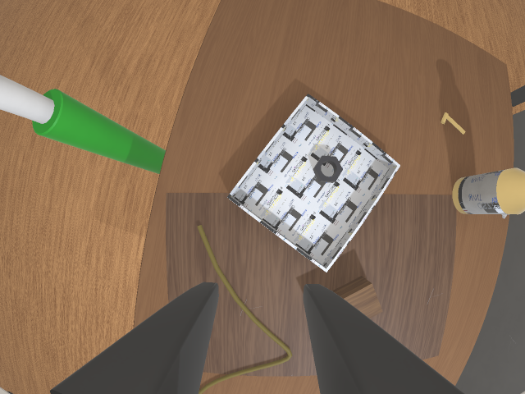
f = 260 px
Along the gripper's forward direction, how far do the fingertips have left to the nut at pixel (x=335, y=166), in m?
0.235 m

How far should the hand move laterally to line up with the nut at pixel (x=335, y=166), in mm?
Right by 94 mm

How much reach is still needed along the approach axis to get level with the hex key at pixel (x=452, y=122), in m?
0.252 m

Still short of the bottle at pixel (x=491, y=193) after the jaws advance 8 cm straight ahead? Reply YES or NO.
YES

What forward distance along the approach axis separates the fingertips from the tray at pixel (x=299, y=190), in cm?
24.2 cm

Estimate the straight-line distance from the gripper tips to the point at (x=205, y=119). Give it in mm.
301 mm

